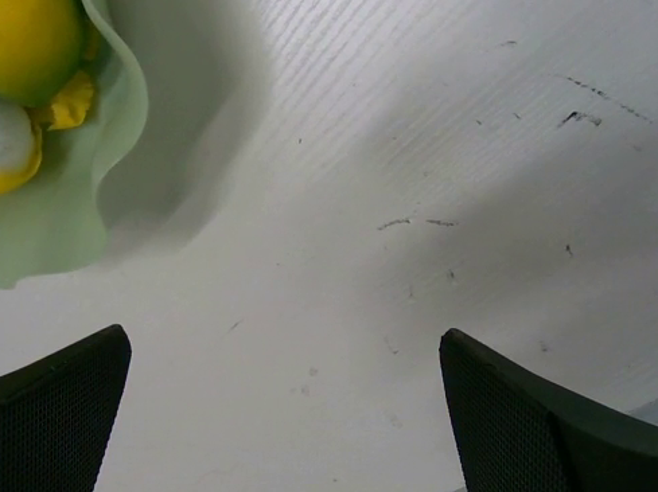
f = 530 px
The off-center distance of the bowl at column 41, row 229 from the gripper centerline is 131 millimeters left.
